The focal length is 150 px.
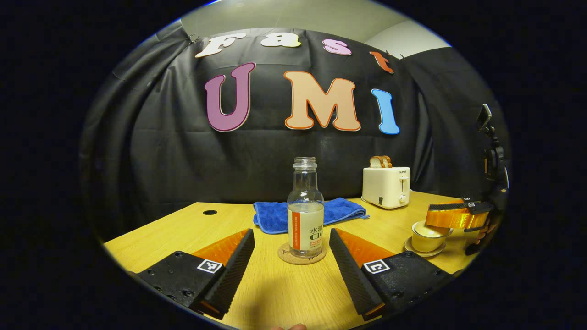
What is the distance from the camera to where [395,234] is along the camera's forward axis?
203 mm

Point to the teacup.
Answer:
(429, 234)

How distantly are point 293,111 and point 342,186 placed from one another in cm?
33.2

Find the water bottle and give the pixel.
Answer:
(305, 209)

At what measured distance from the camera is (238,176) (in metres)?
0.45

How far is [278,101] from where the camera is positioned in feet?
1.39

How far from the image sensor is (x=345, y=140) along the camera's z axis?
47.7 centimetres

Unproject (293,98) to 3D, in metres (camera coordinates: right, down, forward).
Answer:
(-0.001, -0.255, 0.426)

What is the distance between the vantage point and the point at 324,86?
44.1 cm

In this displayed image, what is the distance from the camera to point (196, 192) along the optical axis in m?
0.43

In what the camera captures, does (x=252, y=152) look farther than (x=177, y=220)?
Yes

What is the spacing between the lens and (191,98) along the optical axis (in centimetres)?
37.7

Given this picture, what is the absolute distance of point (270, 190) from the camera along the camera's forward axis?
468 mm

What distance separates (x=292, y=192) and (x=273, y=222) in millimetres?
142

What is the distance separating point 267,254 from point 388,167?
0.42 m

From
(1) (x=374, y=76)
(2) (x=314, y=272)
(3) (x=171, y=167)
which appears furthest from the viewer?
(1) (x=374, y=76)

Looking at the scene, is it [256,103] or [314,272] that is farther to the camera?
[256,103]

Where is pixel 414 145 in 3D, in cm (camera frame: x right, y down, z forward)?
(55.9, -11.4, 50.0)

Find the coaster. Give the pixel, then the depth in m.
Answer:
(301, 260), 0.165 m

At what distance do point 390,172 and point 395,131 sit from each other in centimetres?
31.1
